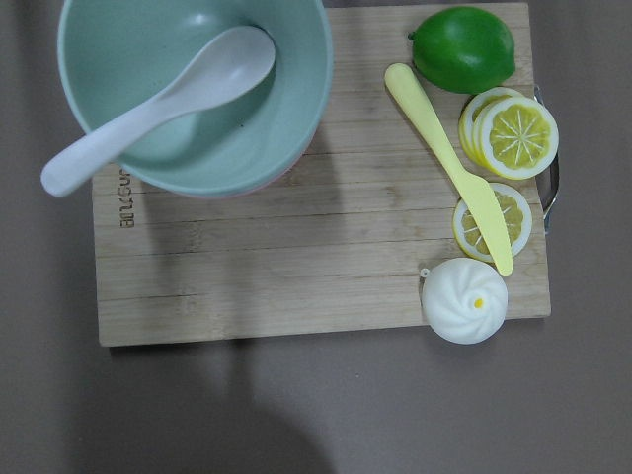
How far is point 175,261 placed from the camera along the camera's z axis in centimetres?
32.9

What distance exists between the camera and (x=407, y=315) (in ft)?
1.10

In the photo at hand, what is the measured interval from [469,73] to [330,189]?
0.12 metres

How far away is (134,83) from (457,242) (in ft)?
0.79

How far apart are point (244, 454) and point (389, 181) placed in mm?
231

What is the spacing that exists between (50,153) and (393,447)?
0.34 metres

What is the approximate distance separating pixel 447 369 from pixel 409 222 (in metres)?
0.12

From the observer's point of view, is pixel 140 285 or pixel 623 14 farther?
pixel 623 14

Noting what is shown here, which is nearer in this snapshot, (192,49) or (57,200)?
(192,49)

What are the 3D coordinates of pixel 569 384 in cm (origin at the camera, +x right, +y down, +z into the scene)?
(19.6, 11.6, 35.2)

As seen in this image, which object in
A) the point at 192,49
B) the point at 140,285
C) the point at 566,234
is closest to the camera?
the point at 192,49

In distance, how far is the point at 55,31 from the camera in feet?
1.12

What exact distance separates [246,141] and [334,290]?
12.5cm

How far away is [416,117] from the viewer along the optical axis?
1.091ft

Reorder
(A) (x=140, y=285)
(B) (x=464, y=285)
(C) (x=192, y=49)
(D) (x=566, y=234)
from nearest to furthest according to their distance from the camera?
(C) (x=192, y=49) → (B) (x=464, y=285) → (A) (x=140, y=285) → (D) (x=566, y=234)

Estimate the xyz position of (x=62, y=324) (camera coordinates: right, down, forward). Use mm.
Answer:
(-187, 66, 336)

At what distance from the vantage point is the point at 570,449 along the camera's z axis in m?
0.35

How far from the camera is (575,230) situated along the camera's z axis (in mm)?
355

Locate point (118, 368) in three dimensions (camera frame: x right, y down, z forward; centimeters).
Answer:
(-14.7, 9.9, 33.7)

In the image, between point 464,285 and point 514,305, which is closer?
point 464,285

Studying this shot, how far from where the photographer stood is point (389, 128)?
338 millimetres

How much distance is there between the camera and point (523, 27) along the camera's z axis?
0.35 metres

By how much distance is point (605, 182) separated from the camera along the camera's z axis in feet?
1.17
